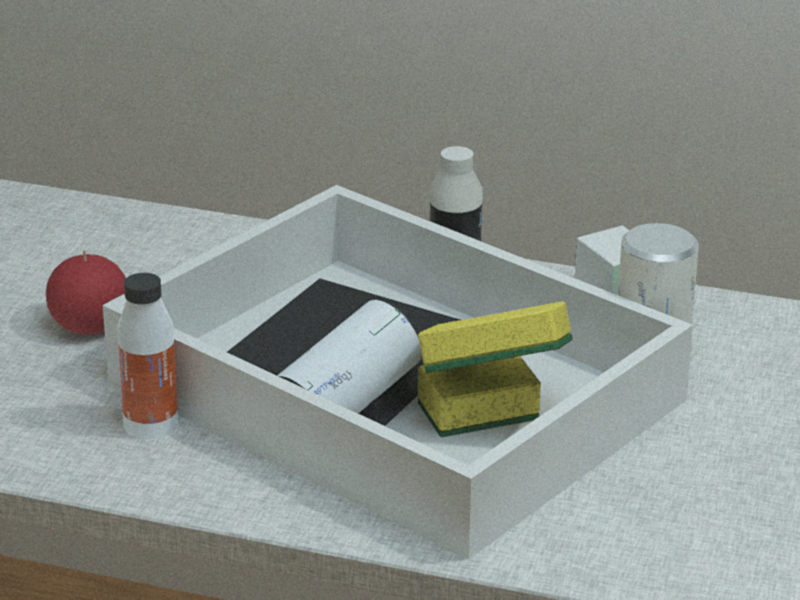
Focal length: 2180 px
In this picture, how far from the camera is the can at (x=359, y=357)?
[A] 14.1 m
[B] 1.8 m
[C] 3.5 m
[D] 7.1 m
Answer: B
Measure how far pixel (x=669, y=406) and the bottle at (x=147, y=360) are from each other.
[A] 0.3 m
[B] 0.4 m
[C] 1.4 m
[D] 0.8 m
Answer: B
Distance between the can at (x=359, y=357) and the sponge at (x=495, y=337) please
Answer: 0.1 m.
camera to pixel (x=669, y=406) distance pls
[A] 3.4 m
[B] 1.9 m
[C] 6.4 m
Answer: B
Can you tell how far the sponge at (x=495, y=337) is from the camera?
[A] 1.8 m
[B] 0.8 m
Answer: A
Let me know whether the bottle at (x=147, y=360) is farther from the camera than 4 m.
[A] Yes
[B] No
Answer: B
